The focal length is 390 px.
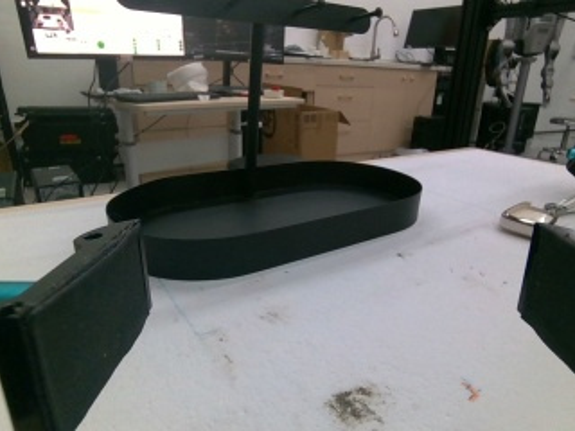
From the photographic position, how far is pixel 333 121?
2360 mm

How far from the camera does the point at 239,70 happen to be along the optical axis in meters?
2.162

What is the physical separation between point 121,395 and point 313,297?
0.121m

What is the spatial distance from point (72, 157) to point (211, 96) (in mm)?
1290

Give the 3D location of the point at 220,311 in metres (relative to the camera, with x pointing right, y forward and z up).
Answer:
(-0.040, 0.230, -0.057)

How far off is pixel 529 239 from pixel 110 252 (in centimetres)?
37.1

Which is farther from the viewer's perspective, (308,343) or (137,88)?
(137,88)

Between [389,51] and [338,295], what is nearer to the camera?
[338,295]

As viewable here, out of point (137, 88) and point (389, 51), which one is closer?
point (137, 88)

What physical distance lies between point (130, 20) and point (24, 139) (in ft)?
4.097

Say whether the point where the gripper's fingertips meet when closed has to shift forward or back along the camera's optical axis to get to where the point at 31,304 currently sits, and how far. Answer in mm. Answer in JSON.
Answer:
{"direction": "back", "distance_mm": 59}

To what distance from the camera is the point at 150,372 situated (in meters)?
0.183

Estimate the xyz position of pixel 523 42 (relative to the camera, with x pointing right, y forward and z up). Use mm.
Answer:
(1613, 2613, 1184)

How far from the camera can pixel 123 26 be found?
154.4 centimetres

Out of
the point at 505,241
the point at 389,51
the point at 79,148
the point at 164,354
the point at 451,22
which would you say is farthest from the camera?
the point at 389,51

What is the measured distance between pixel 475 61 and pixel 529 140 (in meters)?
2.579

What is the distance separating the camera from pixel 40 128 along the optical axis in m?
2.334

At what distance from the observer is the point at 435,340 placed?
21.1cm

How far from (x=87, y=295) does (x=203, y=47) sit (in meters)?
1.959

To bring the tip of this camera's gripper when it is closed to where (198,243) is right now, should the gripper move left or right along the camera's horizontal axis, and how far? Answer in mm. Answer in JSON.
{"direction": "left", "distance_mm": 69}

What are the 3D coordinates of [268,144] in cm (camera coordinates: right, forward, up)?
(-12.5, 258.0, 46.7)

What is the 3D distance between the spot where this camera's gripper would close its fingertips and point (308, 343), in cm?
11.0

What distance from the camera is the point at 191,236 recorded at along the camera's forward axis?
0.326m

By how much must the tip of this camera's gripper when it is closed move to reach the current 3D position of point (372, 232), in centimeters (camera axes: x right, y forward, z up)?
(6.0, 21.5, -0.7)

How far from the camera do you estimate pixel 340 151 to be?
292.7 centimetres

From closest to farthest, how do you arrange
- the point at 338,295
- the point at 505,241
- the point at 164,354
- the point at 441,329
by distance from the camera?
the point at 164,354 → the point at 441,329 → the point at 338,295 → the point at 505,241

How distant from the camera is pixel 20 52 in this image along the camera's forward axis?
2.453 metres
